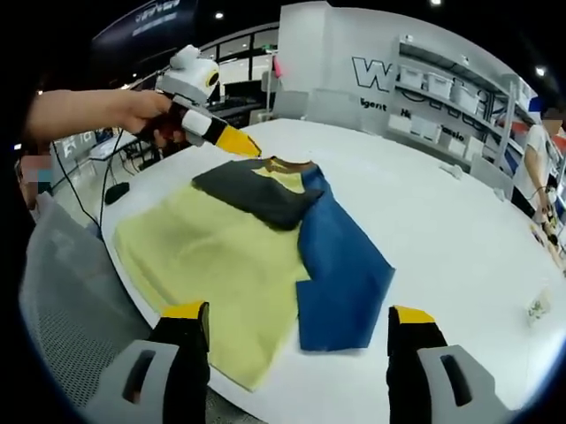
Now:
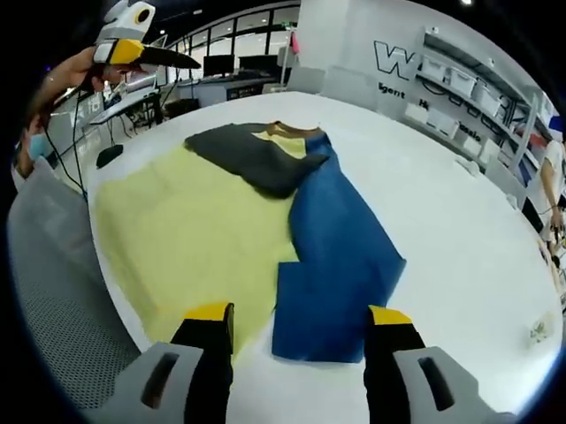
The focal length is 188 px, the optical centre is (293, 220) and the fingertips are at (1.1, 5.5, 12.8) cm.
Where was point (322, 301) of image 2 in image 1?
[333, 307]
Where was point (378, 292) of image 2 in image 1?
[374, 295]
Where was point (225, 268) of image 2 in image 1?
[253, 291]
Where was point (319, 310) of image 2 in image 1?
[332, 313]
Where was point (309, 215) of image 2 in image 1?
[314, 242]
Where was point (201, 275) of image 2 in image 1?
[233, 297]
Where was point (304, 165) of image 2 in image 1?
[304, 200]
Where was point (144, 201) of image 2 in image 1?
[163, 237]
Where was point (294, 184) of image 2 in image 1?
[298, 217]
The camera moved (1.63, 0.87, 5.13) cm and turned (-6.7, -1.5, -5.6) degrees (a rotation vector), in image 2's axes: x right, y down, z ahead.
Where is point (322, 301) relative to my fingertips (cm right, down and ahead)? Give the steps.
In image 1: (333, 307)
Lens distortion: too large to triangulate
Depth ≈ 14.6 cm
Right of the camera ≈ 2.4 cm
Down from the camera ≈ 6.8 cm
Offset = (right, down, depth) - fingertips = (2.4, 6.8, 14.6) - (1.1, 5.5, 12.8) = (1.3, 1.3, 1.8) cm
Between the fingers? no
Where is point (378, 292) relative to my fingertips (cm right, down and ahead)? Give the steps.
In image 1: (374, 295)
Lens distortion: too large to triangulate
Depth ≈ 14.6 cm
Right of the camera ≈ 7.6 cm
Down from the camera ≈ 6.4 cm
Offset = (right, down, depth) - fingertips = (7.6, 6.4, 14.6) - (1.1, 5.5, 12.8) = (6.5, 0.9, 1.8) cm
Between the fingers? no
